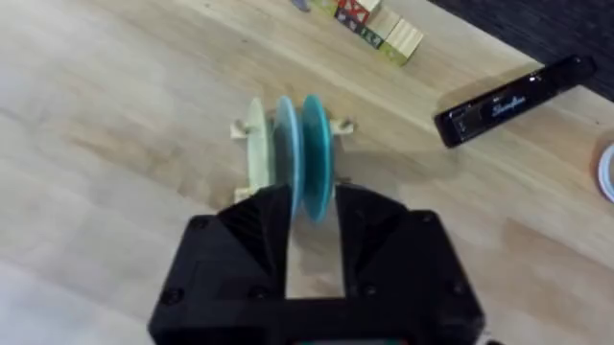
How far is the black stapler at (514, 101) from me, looking through this camera?
A: 337 mm B: 702 mm
A: 337 mm
Distance of the spot at pixel (418, 113) from the lens?
A: 852 mm B: 392 mm C: 578 mm D: 265 mm
B: 392 mm
Quick check: how far is the black stapler at (514, 101) from the spot at pixel (233, 153)?
A: 201 mm B: 142 mm C: 284 mm D: 101 mm
C: 284 mm
How far into the scene is the spot at pixel (233, 153), counting from the camera?
A: 372 mm B: 261 mm
A: 372 mm
How far does the spot at pixel (19, 130) sit from the spot at pixel (70, 161)?
A: 100 mm B: 57 mm
B: 57 mm
Tell me the distance from the camera to the spot at pixel (115, 24).
A: 632 mm B: 207 mm C: 362 mm
C: 362 mm
How far would I have to move to get from the spot at pixel (17, 43) to the spot at pixel (240, 192) in a straight line?
A: 268 mm B: 428 mm
A: 268 mm
